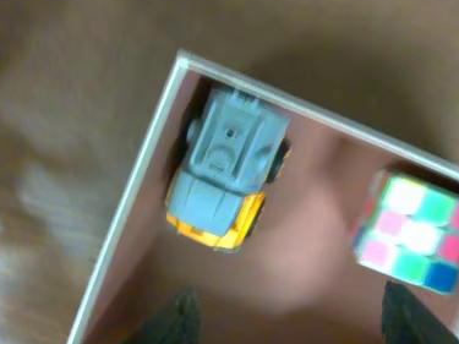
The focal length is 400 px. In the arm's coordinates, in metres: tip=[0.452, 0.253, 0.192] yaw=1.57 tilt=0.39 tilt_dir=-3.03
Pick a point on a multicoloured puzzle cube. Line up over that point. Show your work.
Multicoloured puzzle cube: at (421, 224)
Going straight down, the gripper lands at: (293, 197)
Gap right in the image: about 0.076 m
Gap up in the image: about -0.008 m
Image right, in the arm's axes = (cos(yaw), sin(yaw)) = (cos(1.57), sin(1.57)) = (0.001, 1.000)
Image up, in the arm's axes = (-sin(yaw), cos(yaw)) = (-1.000, 0.001)
Move = gap right * image right + gap up * image up = 0.076 * (0.001, 1.000) + (-0.008) * (-1.000, 0.001) = (0.008, 0.076) m
Goal = tip + move = (0.452, 0.253) + (0.008, 0.076) = (0.460, 0.329) m
Distance to move = sqrt(0.008^2 + 0.076^2) = 0.076 m
Lined up before the move (within 0.02 m)? 0.076 >= 0.02, so no
